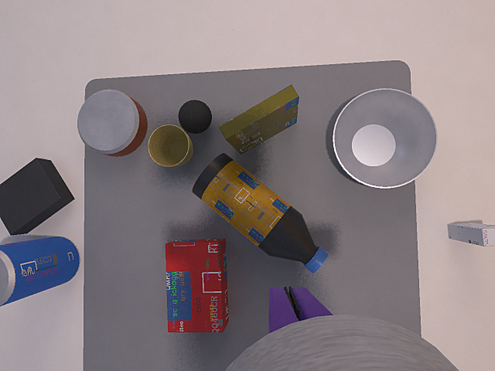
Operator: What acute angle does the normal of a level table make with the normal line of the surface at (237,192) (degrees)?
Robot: 10°
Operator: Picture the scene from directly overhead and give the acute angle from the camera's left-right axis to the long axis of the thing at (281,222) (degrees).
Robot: 39°
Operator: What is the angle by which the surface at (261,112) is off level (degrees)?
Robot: 1°
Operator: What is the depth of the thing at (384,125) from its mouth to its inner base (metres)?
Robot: 0.050 metres
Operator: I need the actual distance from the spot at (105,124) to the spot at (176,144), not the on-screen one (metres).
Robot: 0.093 metres
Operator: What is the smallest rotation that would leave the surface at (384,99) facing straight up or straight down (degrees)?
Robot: 68°
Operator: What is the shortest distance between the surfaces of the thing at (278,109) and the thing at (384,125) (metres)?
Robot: 0.045 metres
